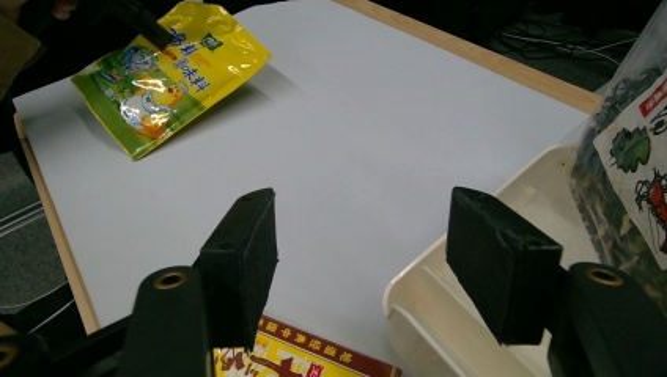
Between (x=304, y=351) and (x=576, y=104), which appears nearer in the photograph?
(x=304, y=351)

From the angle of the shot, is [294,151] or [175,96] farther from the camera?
[175,96]

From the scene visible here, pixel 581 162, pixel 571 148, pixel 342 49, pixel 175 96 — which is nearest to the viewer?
pixel 581 162

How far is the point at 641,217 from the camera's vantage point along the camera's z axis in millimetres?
188

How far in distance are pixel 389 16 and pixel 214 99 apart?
14.28 inches

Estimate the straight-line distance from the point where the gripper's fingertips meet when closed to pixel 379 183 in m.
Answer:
0.230

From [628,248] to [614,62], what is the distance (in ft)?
6.304

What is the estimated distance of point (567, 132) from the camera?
0.370 meters

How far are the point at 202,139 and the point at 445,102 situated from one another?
0.958ft

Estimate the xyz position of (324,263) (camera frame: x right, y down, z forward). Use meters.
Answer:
(-0.007, 0.063, 0.287)

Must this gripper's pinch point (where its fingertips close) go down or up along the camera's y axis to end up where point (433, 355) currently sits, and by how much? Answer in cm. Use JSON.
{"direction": "down", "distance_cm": 7.3}

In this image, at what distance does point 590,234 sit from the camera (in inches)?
9.43

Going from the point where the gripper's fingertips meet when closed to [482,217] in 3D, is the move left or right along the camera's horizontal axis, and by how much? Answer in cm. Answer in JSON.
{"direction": "right", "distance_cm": 2.7}

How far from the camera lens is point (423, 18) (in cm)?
159.1

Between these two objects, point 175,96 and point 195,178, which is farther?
point 175,96

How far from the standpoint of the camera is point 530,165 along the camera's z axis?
0.276 m

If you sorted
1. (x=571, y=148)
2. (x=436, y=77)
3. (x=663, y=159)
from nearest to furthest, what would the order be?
(x=663, y=159), (x=571, y=148), (x=436, y=77)

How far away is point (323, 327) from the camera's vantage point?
25.4 cm

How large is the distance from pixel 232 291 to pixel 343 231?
239 millimetres

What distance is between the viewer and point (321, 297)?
0.882 feet

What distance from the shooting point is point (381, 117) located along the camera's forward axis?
0.402 metres

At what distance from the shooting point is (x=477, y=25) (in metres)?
1.582

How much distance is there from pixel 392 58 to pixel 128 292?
0.420 metres

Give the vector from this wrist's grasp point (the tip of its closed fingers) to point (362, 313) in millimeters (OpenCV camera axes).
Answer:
(14, 88, 147)

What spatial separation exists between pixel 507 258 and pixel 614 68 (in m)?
2.051

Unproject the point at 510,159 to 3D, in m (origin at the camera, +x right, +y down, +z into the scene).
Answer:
(0.182, -0.030, 0.349)

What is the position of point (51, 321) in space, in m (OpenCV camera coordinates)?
(-0.303, 0.143, 0.365)
